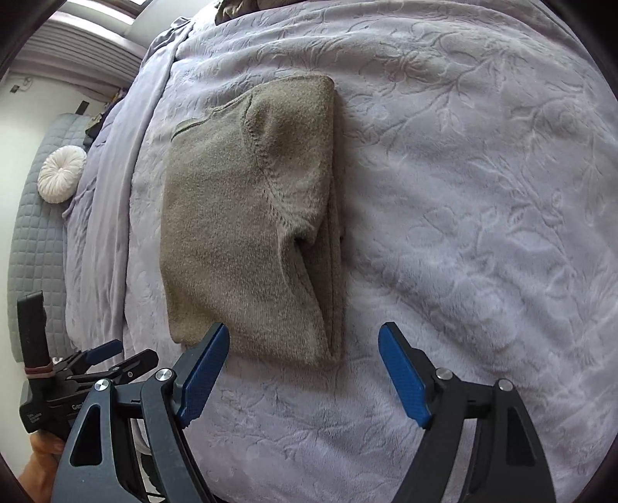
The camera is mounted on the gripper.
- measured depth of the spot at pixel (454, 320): 12.4 cm
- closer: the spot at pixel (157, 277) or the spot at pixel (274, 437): The spot at pixel (274, 437)
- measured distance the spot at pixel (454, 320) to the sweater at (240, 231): 16.9 cm
